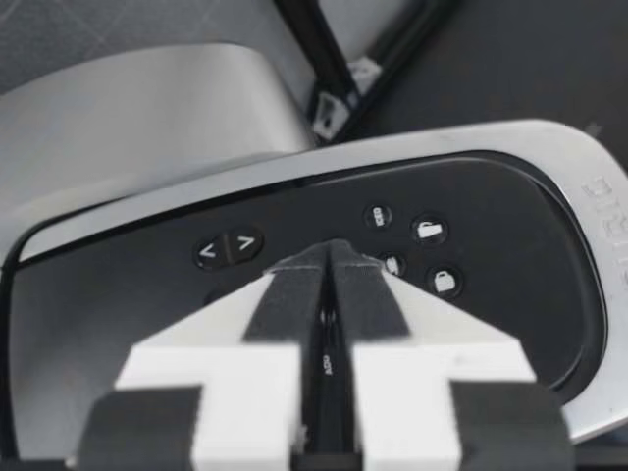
Pixel [316, 120] — depth? In m, please. Digits only.
=> 0.523
Which object lies further away from the lens, pixel [277, 24] or pixel [537, 138]?
=> pixel [277, 24]
How far from the camera would you say pixel [114, 357] is? In m, please. Digits only.
=> 0.187
If I'm looking through this camera, how far away is pixel [411, 91]? In m, please. Digits only.
=> 0.514
